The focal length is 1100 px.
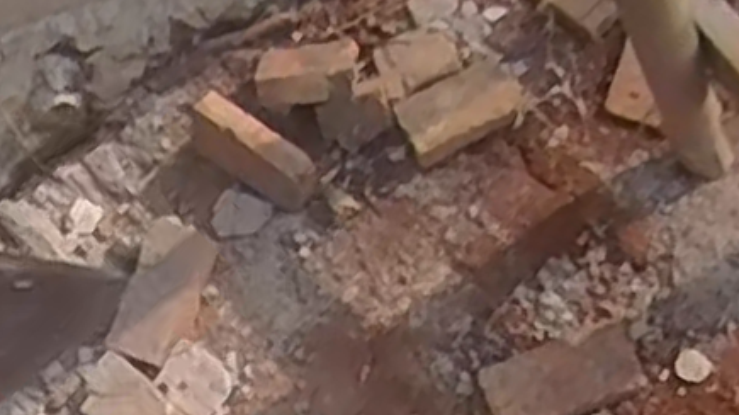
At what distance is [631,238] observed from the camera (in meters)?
1.279

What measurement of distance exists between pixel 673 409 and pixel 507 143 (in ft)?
1.191

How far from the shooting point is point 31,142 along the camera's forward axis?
1317 millimetres

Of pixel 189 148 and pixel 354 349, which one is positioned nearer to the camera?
pixel 354 349

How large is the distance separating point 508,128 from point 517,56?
106 millimetres

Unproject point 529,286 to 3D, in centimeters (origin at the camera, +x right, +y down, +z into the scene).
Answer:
(18.5, 9.2, 129.2)

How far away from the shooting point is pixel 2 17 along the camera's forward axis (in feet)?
4.024

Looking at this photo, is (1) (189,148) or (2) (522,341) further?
(1) (189,148)

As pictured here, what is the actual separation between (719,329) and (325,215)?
1.552 ft

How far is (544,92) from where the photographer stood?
1370 millimetres

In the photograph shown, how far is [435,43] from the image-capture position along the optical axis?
136.5cm

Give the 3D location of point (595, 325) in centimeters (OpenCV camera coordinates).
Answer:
(25.7, 13.5, 126.9)

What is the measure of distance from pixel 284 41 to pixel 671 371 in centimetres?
62.4

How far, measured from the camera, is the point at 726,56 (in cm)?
100.3

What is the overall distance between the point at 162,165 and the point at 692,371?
68.9 cm

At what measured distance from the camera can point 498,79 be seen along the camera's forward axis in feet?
4.509

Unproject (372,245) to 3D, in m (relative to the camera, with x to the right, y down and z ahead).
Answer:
(0.004, 0.045, 1.298)

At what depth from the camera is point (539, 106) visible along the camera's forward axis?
1359mm

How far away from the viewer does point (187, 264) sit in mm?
1327

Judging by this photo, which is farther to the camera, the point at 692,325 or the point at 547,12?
the point at 547,12

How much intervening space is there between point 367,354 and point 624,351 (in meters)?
0.287
